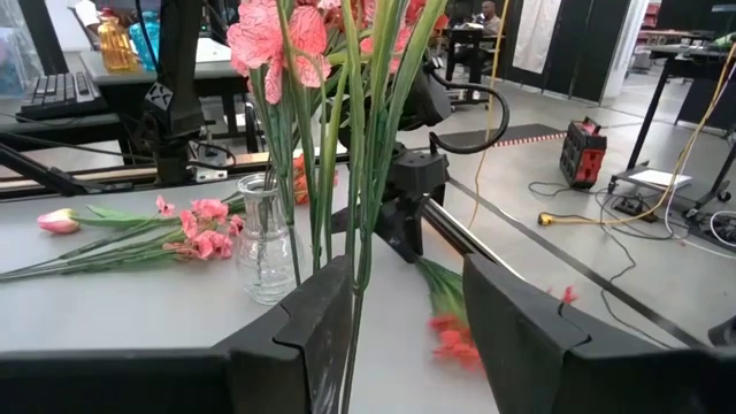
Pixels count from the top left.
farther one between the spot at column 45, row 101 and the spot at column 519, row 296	the spot at column 45, row 101
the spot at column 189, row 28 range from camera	51.4 centimeters
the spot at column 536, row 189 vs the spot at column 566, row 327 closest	the spot at column 566, row 327
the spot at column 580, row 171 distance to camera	306.3 centimeters
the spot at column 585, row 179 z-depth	308.0 centimeters
